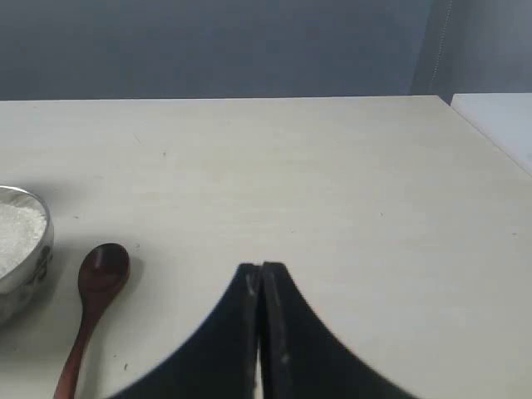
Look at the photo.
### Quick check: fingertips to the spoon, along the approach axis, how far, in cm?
18.8

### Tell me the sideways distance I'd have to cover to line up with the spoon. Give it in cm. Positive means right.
-12.7

